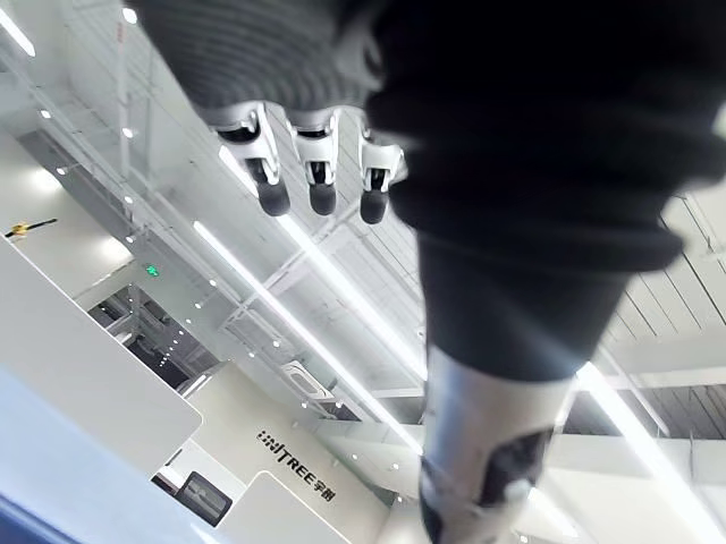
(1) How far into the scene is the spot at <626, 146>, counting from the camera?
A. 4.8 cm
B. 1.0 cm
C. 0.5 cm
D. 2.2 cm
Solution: A
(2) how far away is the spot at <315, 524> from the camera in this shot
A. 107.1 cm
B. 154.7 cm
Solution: A
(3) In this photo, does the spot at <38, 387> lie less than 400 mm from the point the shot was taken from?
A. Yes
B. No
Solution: B
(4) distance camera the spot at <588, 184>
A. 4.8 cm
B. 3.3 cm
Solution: A
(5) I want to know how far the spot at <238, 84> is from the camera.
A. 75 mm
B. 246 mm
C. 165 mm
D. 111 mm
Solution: A
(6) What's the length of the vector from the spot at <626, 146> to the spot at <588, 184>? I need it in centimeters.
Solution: 0.7 cm.
